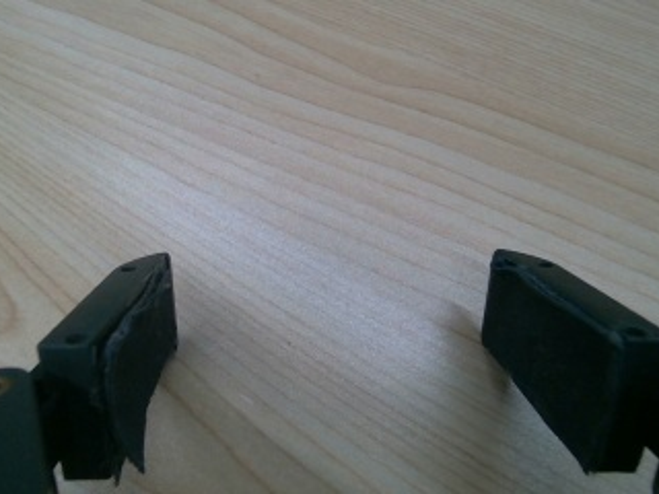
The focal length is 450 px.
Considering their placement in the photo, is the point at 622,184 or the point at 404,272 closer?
the point at 404,272

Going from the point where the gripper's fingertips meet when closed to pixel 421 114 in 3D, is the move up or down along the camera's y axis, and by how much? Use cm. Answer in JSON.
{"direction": "up", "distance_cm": 5.1}

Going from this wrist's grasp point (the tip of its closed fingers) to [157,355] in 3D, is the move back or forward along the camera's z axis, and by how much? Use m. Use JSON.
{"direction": "back", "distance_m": 0.034}

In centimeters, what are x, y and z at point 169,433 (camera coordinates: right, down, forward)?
(-3.5, 4.1, 9.5)

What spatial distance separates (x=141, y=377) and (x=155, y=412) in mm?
30

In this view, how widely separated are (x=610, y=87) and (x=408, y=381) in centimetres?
12.7

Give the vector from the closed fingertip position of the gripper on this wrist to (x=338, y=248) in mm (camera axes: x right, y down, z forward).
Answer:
(3, -8, 7)

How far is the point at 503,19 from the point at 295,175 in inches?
4.27

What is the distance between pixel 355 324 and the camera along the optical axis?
11.0cm

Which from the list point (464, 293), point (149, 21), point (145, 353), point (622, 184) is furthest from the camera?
point (149, 21)

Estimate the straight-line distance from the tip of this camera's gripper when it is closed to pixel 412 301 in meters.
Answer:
0.022

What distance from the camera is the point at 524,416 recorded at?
96 millimetres

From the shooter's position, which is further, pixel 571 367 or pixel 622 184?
pixel 622 184

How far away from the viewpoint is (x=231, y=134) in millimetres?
136

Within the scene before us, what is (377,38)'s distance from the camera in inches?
6.43

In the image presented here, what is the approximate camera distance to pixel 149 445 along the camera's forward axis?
93mm

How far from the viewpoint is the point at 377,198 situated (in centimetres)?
12.8

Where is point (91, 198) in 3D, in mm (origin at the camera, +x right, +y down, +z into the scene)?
(-67, -14, 121)

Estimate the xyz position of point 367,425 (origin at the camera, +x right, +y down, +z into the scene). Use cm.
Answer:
(0.8, 3.9, 10.0)

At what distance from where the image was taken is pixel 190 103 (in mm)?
141

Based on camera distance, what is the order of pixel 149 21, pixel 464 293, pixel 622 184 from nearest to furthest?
pixel 464 293 → pixel 622 184 → pixel 149 21

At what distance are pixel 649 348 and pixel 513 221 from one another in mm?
68

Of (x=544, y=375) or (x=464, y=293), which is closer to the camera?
(x=544, y=375)

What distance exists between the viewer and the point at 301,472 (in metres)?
0.094

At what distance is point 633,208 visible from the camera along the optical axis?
134 millimetres

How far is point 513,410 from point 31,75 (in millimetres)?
175

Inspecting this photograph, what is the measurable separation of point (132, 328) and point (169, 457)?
0.040 m
